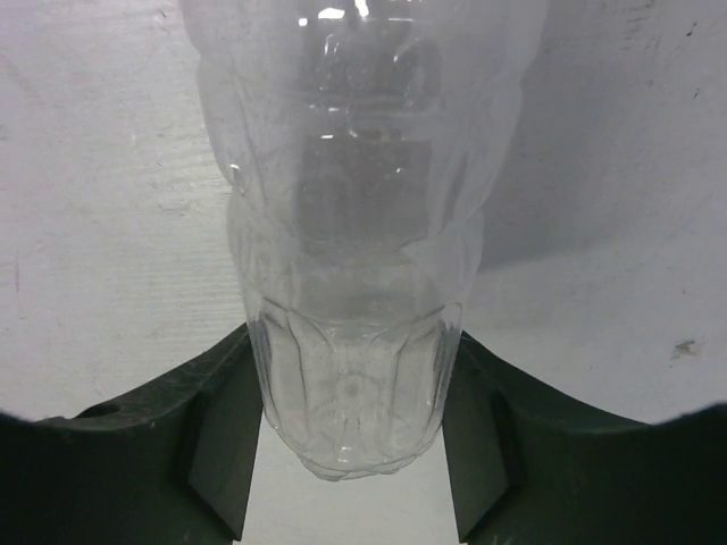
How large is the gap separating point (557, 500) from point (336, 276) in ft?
0.279

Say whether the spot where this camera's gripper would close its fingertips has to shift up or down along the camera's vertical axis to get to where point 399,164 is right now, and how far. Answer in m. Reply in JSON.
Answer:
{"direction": "up", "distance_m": 0.049}

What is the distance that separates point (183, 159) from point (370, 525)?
271 mm

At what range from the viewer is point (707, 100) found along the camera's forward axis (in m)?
0.120

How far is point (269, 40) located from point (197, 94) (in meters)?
0.027

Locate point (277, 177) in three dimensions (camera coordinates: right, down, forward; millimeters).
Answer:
(-24, -27, 129)

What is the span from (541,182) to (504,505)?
9.5cm

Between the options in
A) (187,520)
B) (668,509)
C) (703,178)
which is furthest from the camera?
(703,178)

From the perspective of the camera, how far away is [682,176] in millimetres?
134

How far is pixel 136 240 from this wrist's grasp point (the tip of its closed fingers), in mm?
80

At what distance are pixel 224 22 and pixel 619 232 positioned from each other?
0.134 metres

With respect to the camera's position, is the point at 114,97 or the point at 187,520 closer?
the point at 187,520

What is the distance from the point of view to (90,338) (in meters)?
0.186

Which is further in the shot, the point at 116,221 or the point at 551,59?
the point at 116,221

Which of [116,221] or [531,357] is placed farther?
[531,357]

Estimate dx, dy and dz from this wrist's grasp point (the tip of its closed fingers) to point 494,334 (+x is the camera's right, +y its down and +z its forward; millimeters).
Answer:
(56, 7, 30)

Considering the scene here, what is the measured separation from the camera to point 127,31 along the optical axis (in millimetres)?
112

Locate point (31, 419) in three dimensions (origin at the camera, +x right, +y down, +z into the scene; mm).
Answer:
(-169, 76, 226)

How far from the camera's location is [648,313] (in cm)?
17.0

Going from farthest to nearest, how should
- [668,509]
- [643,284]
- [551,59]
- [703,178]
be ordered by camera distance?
[643,284], [703,178], [551,59], [668,509]

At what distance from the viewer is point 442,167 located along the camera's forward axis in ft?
0.423

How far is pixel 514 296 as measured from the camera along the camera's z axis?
166mm

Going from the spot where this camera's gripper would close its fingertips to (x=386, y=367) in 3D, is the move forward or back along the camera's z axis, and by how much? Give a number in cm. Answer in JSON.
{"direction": "back", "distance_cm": 1.9}

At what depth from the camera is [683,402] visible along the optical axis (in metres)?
0.205

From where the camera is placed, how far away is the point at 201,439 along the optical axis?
0.082m

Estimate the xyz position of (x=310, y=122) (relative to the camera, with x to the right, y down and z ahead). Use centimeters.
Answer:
(-1.4, -4.0, 12.0)

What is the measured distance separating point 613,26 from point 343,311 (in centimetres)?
10.1
